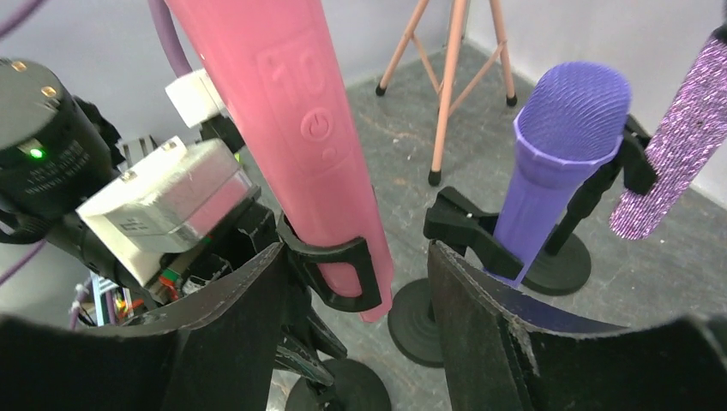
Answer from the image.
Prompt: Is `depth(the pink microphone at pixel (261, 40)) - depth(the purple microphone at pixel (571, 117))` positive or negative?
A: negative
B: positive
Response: A

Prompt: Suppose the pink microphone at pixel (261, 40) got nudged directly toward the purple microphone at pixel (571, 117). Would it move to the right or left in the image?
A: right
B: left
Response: A

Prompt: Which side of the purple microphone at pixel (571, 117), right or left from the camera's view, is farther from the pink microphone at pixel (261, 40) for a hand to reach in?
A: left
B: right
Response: B

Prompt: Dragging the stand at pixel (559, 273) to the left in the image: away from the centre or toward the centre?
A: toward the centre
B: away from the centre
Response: A

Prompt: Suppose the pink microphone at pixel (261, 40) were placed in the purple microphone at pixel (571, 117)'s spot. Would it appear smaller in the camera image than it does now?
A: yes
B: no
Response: A

